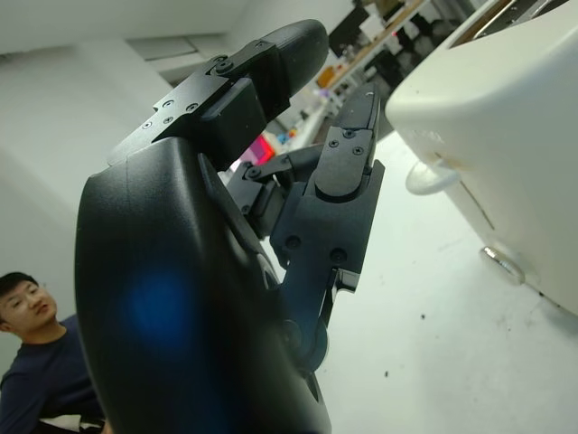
The distance from the camera to the spot at pixel (32, 141) is 1705 millimeters.
The z-distance from the camera to the spot at pixel (571, 129) is 94 millimeters.
The spot at pixel (389, 418) appears at a camera distance of 200 millimeters.
Relative to the camera, the spot at pixel (28, 164) sits at a depth of 1631 millimeters.
The z-distance from the camera to the spot at pixel (505, 349) is 177 millimeters.
Measured point to point, the spot at pixel (505, 349) and the spot at pixel (357, 350) are 126 millimeters apart.
The spot at pixel (357, 350) has a depth from the camera of 267 millimeters.
Seen from the camera, the spot at pixel (91, 83) lies at a depth of 2194 millimeters.
